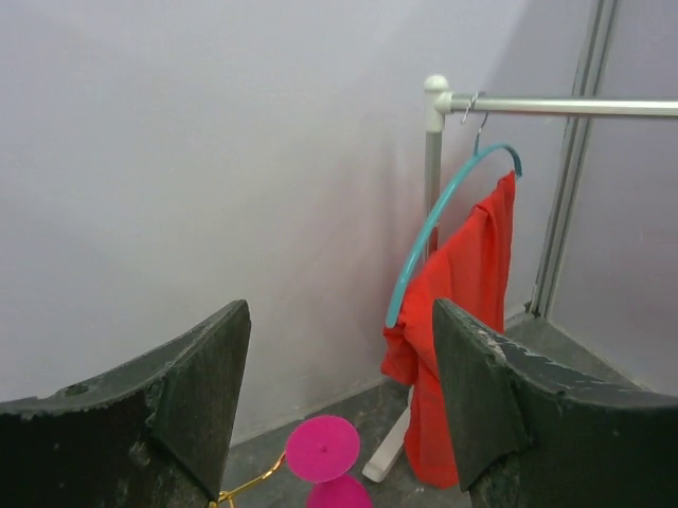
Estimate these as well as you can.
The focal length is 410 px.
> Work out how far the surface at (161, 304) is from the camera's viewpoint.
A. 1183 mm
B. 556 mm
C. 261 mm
B.
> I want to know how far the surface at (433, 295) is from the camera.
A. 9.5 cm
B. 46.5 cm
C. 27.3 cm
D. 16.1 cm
B.
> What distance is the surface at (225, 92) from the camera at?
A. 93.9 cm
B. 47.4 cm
B.
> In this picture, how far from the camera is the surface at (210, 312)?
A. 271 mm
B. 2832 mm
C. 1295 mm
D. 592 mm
D.
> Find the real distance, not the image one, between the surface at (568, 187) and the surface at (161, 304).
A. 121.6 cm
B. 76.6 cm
B.
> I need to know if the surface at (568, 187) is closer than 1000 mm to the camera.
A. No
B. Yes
B.
